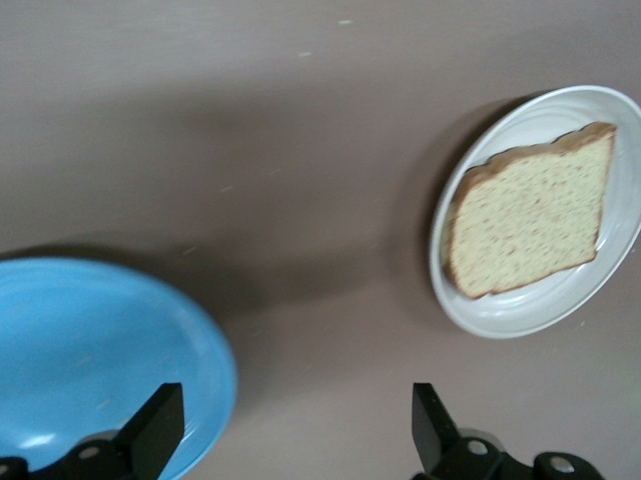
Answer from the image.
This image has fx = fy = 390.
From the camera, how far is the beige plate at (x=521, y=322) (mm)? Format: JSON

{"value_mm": 340}

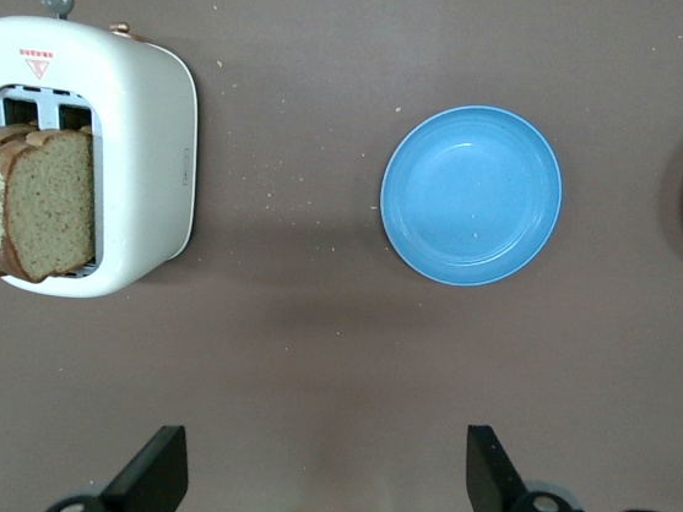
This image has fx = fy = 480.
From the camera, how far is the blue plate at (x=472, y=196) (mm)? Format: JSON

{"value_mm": 533}

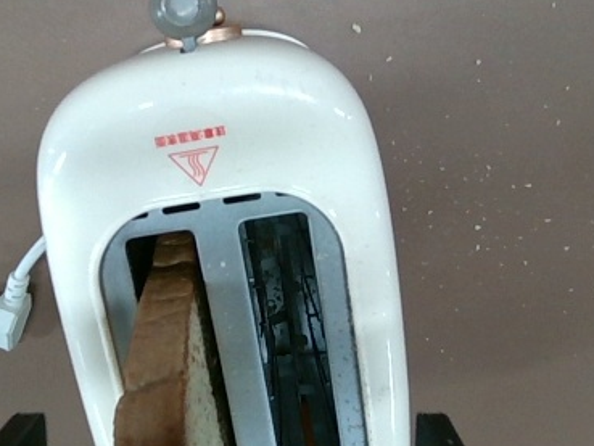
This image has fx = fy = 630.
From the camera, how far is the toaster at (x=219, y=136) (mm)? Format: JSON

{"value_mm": 210}

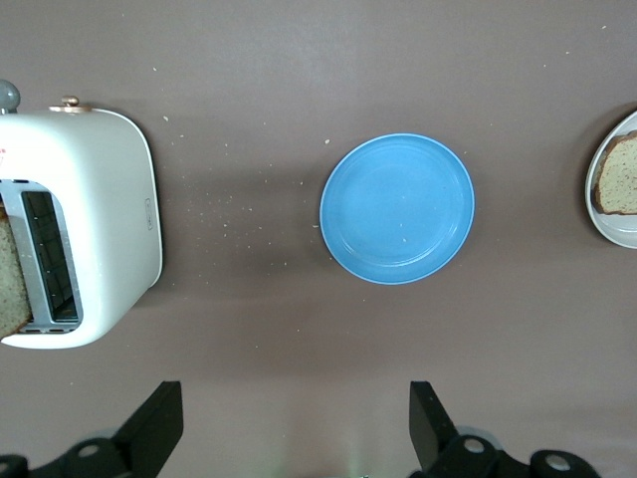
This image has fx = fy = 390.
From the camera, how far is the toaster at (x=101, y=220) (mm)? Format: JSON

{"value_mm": 352}

